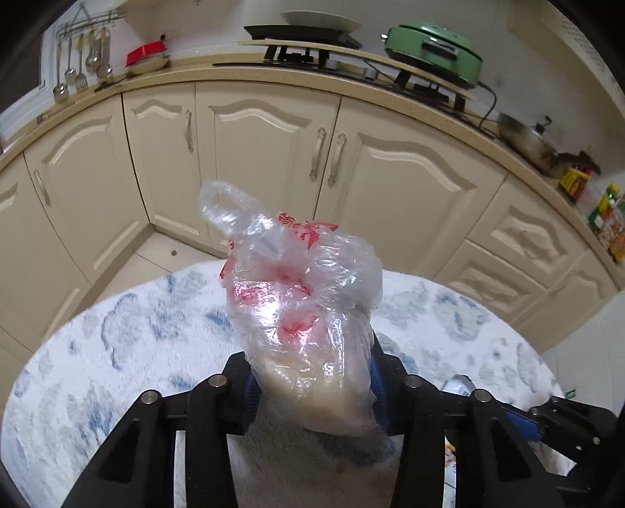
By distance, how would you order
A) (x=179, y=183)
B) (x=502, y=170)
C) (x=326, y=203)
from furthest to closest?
(x=179, y=183) → (x=326, y=203) → (x=502, y=170)

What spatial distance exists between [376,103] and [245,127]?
0.311 meters

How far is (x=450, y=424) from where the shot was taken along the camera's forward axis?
63mm

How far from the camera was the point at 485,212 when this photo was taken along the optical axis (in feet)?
1.505

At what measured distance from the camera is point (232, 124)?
51.3cm

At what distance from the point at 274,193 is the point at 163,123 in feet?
1.410

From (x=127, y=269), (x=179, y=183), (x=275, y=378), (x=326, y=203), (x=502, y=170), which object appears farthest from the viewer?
(x=127, y=269)

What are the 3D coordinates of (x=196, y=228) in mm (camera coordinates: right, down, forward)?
(-448, -159, 852)

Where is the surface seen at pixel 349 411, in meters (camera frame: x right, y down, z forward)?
(0.011, 0.049, 0.078)

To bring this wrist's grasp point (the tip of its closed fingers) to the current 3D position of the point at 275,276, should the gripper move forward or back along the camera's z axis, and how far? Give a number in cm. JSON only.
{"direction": "back", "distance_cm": 3.0}

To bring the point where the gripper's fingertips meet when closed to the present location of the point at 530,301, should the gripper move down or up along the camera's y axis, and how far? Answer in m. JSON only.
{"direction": "down", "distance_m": 0.061}

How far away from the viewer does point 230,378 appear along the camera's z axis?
77 millimetres

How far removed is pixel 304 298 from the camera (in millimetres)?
94

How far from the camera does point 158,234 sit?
996 mm

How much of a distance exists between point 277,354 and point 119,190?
1086 millimetres

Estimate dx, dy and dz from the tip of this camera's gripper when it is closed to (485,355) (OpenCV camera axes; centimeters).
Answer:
(13.2, 3.1, 2.4)

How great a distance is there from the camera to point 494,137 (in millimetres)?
430

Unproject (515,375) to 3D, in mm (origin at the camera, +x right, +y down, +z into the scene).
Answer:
(166, 87, 145)

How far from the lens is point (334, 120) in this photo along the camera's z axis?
0.445 meters

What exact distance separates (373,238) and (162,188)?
0.750 metres

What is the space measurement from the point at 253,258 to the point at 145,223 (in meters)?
1.139

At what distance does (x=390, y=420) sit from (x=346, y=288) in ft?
0.169

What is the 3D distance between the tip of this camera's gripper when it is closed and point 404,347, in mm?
62

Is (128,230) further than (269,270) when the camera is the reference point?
Yes

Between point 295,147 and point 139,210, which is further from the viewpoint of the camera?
point 139,210

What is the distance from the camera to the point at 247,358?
0.088m
